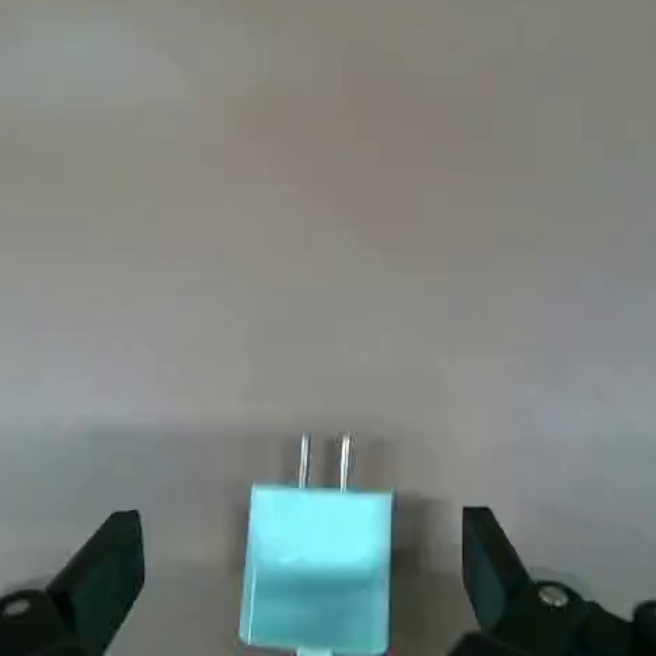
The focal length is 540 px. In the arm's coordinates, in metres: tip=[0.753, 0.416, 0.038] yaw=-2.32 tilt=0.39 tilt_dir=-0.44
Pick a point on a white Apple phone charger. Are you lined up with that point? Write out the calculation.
White Apple phone charger: pixel (318, 561)
Going straight down, the gripper lands at: (308, 511)
Error right in the image ≈ 0.003 m
Error up in the image ≈ -0.014 m
Image right, in the arm's axes = (cos(yaw), sin(yaw)) = (cos(-2.32), sin(-2.32)) = (-0.681, -0.732)
Image up, in the arm's axes = (-sin(yaw), cos(yaw)) = (0.732, -0.681)
Move = error right × image right + error up × image up = 0.003 × (-0.681, -0.732) + (-0.014) × (0.732, -0.681) = (-0.012, 0.007) m
Goal = tip + move = (0.753, 0.416) + (-0.012, 0.007) = (0.741, 0.423) m
Distance to move = √((-0.012)² + 0.007²) = 0.014 m
Lined up (within 0.02 m)? 0.014 < 0.02, so yes
